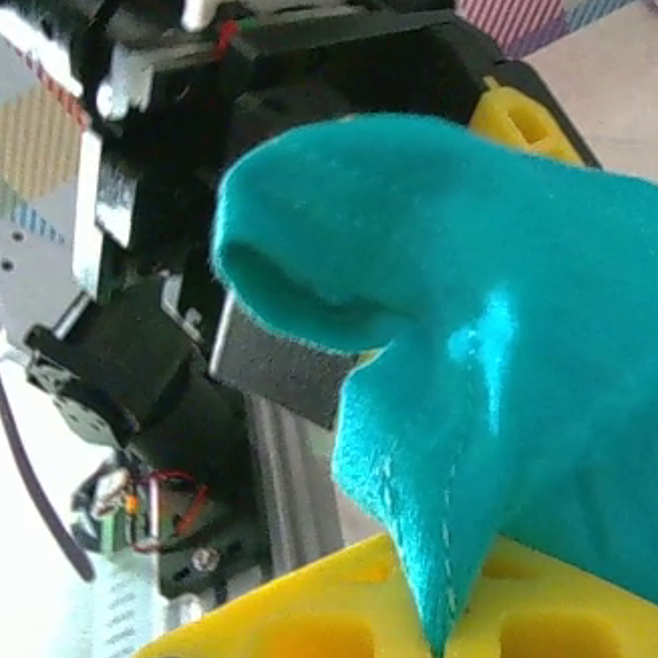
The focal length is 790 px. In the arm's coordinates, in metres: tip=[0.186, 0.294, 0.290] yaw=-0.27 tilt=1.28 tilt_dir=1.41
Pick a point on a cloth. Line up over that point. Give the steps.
Cloth: at (598, 389)
Going straight down, the gripper lands at: (437, 574)
Offset right in the picture: about 0.024 m
Offset up in the picture: about 0.010 m
Picture right, in the arm's axes = (cos(yaw), sin(yaw)) = (cos(-0.27), sin(-0.27)) = (0.964, -0.267)
Picture up, in the arm's axes = (-sin(yaw), cos(yaw)) = (0.267, 0.964)
Move = offset right * picture right + offset up * picture up = 0.024 * (0.964, -0.267) + 0.010 * (0.267, 0.964) = (0.026, 0.003) m
Target = tip + move = (0.186, 0.294) + (0.026, 0.003) = (0.212, 0.297) m
Length of the move = sqrt(0.026^2 + 0.003^2) = 0.026 m
Lined up to begin with (within 0.02 m)? 0.026 >= 0.02, so no
